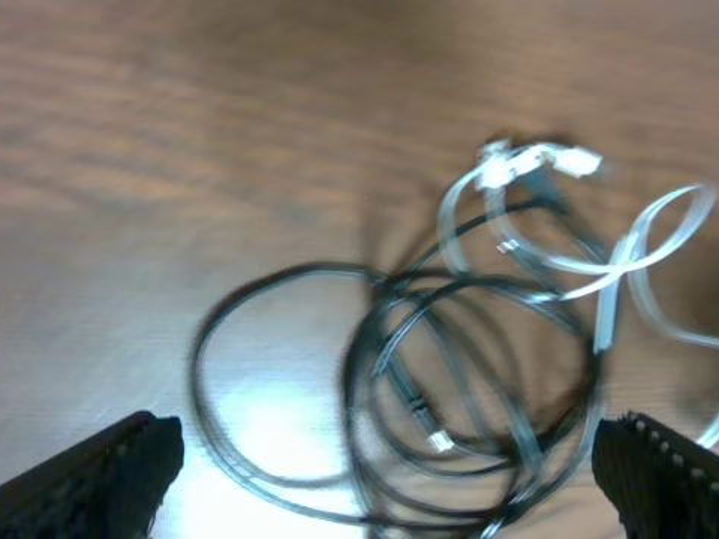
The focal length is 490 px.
distance from point x=534, y=484 to point x=235, y=102? Measure in cm. Answer: 29.3
From this vantage point, how far off is point x=381, y=422? Measure in cm. Answer: 28.3
Which of point x=534, y=484 and point x=235, y=102 is at the greater distance from the camera? Answer: point x=534, y=484
In terms of depth, which comes first from the camera: point x=376, y=478 or point x=114, y=431? Answer: point x=114, y=431
What is the distance between the camera and point x=457, y=487? Measure in cm. Answer: 30.0
